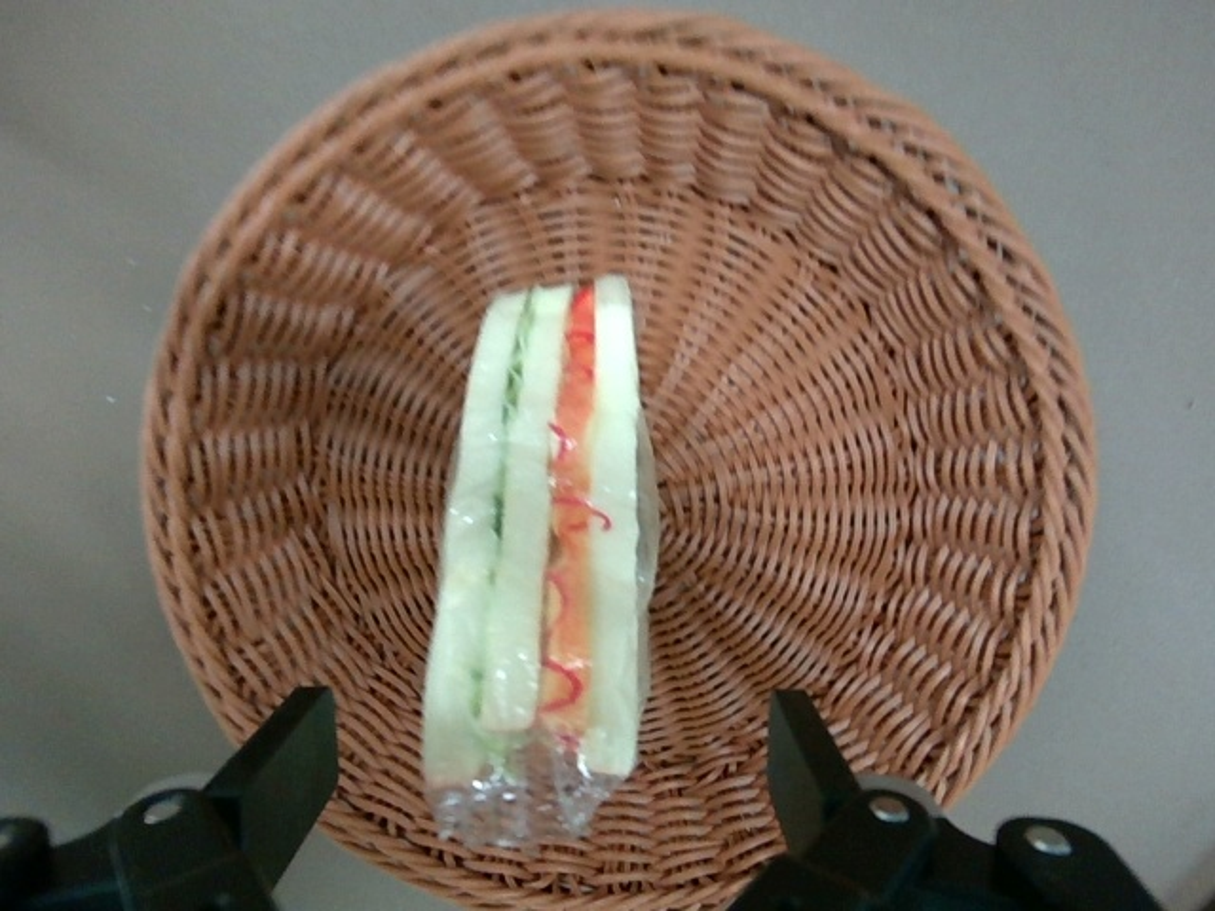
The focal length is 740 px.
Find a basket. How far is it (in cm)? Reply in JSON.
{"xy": [855, 416], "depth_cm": 25.8}
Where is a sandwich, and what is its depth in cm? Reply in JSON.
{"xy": [540, 570], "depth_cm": 18.1}
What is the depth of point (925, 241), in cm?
21.5
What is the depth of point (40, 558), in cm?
29.3
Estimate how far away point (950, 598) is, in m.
0.253
